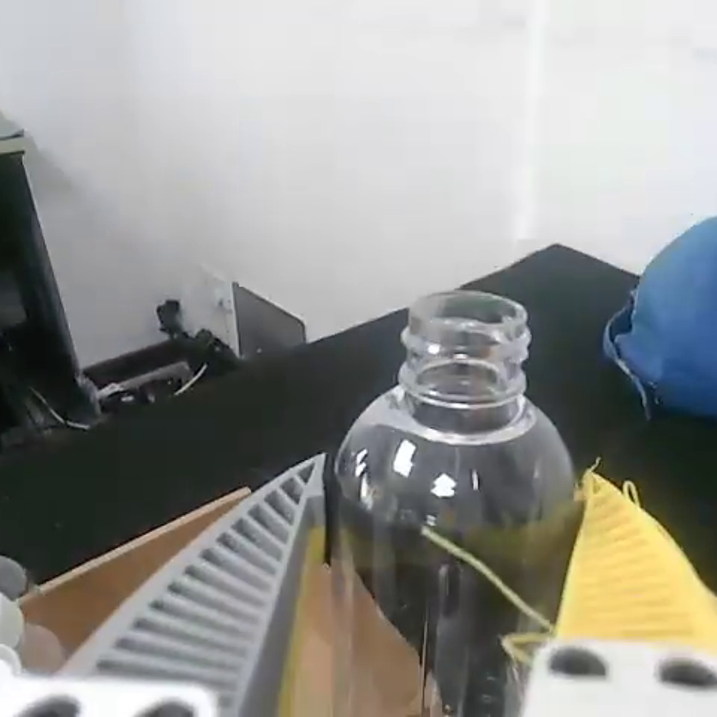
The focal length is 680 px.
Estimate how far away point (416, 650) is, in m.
0.112
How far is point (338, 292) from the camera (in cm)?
115.0
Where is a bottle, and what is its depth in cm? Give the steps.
Position in the image: (451, 459)
Opposite edges: (337, 494), (580, 512)
Apparent size = √((580 − 337)² + (512 − 494)²) = 244 px
Physical size ≈ 4.0 cm
Depth = focal length × physical size ÷ apparent size = 680 × 4.0 ÷ 244 = 11.1 cm
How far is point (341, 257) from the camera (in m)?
1.110
